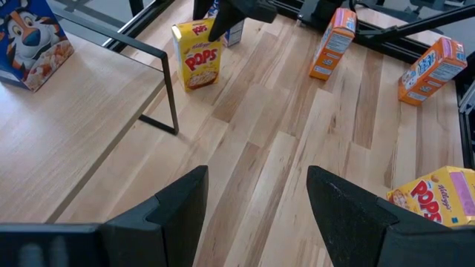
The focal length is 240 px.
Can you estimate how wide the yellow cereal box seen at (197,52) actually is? 77 millimetres
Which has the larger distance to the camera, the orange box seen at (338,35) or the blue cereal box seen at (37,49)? The orange box
